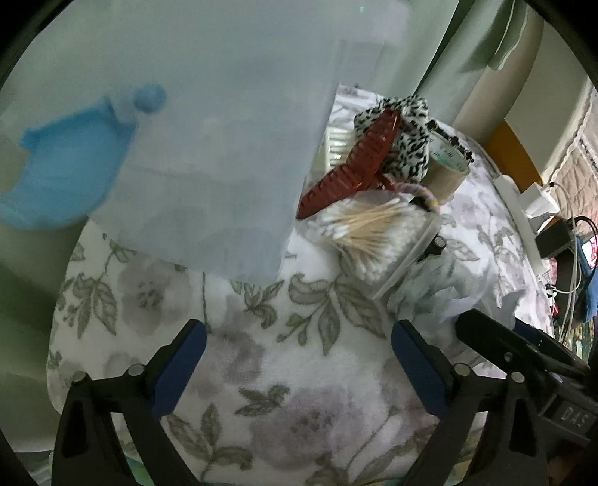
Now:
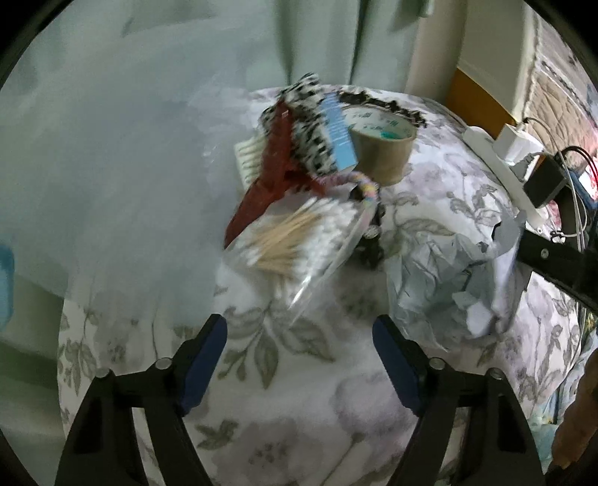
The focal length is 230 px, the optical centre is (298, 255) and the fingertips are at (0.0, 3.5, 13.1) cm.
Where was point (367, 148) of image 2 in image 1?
[429, 170]
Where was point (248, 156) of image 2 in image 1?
[337, 142]
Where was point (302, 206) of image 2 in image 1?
[388, 202]
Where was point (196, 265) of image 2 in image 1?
[268, 226]
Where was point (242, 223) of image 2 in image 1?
[325, 200]
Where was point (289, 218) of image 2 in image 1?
[375, 208]
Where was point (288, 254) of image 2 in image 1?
[372, 237]
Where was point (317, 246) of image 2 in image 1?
[400, 237]
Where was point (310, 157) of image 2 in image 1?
[406, 164]
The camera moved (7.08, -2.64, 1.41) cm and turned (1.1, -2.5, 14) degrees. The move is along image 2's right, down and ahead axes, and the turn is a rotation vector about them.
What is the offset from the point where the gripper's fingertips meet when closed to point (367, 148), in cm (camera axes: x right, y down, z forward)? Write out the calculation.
In image 1: (429, 170)
Lens distortion: too large to triangulate
Depth by eye ≈ 20.5 cm
Right of the camera ≈ 6.9 cm
Down from the camera ≈ -10.7 cm
Offset = (right, down, depth) - fingertips = (6.9, -10.7, 20.5) - (0.0, 3.5, 13.1) = (6.9, -14.2, 7.4) cm
Between the fingers? no
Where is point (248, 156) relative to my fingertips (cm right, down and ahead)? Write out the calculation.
In image 1: (337, 142)
Lens distortion: too large to triangulate
Depth by eye ≈ 21.7 cm
Right of the camera ≈ -5.2 cm
Down from the camera ≈ -10.3 cm
Offset = (right, down, depth) - fingertips = (-5.2, -10.3, 21.7) - (0.0, 3.5, 13.1) = (-5.2, -13.8, 8.6) cm
Between the fingers? no
